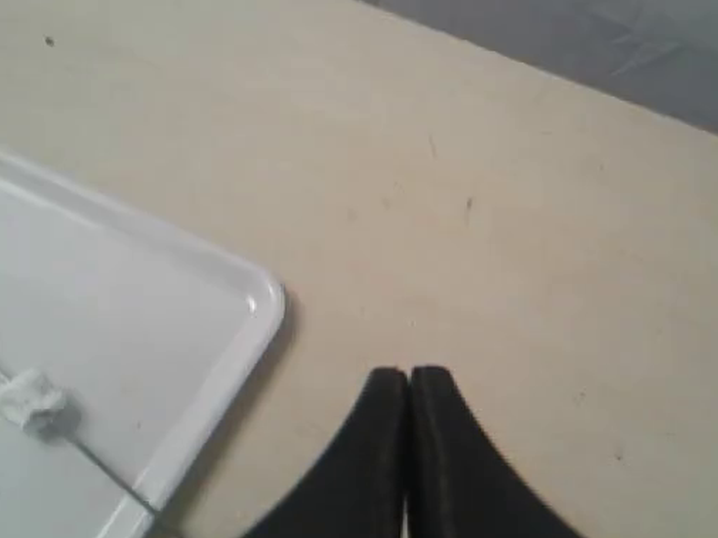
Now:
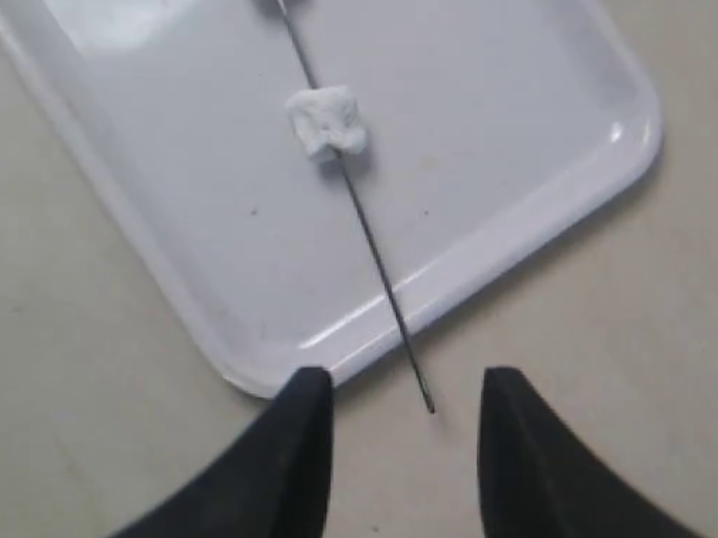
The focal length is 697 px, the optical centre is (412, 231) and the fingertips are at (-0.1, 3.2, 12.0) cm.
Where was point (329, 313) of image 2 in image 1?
[87, 532]
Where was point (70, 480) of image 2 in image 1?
out of view
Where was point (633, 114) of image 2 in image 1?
[257, 287]
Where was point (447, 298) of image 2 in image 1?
[179, 469]
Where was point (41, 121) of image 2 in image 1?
out of view
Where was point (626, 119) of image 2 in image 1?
[254, 292]
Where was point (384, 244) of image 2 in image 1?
[113, 461]
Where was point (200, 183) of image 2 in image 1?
out of view
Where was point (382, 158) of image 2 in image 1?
[86, 405]
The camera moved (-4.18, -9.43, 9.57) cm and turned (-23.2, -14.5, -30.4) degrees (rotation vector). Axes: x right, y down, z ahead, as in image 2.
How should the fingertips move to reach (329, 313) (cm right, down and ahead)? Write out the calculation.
Same point in image 1: (87, 532)
Lens distortion: small
With the camera's turn undone = (87, 532) rotated by (23.2, 14.5, 30.4) degrees = (263, 98)
Shift in y = 98 - 313 = -215 px
Pixels from centre = 98 - 231 = -133 px
Depth = (focal length × move down - pixels from centre × move ahead) / shift = (697 × (-9.43) - (-133) × 9.57) / (-215) = (-6572.71 - (-1272.81)) / (-215) = -5299.9 / (-215) = 24.7 cm
Right of the camera = (x - centre x) × depth / focal length = (329 - 412) × 24.7 / 697 = -2.9 cm
Down from the camera = (y - centre y) × depth / focal length = (313 - 231) × 24.7 / 697 = 2.9 cm
Offset = (right, down, depth) - fingertips = (-2.9, 2.9, 24.7) - (-0.1, 3.2, 12.0) = (-2.8, -0.3, 12.7) cm
Between the fingers? no
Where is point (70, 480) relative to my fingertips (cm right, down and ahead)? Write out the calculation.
Same point in image 1: out of view, so can't triangulate
Estimated depth ≈ 22.5 cm
Right of the camera ≈ -10.9 cm
Down from the camera ≈ 7.9 cm
Offset = (right, down, depth) - fingertips = (-10.9, 7.9, 22.5) - (-0.1, 3.2, 12.0) = (-10.8, 4.7, 10.5) cm
Between the fingers? no
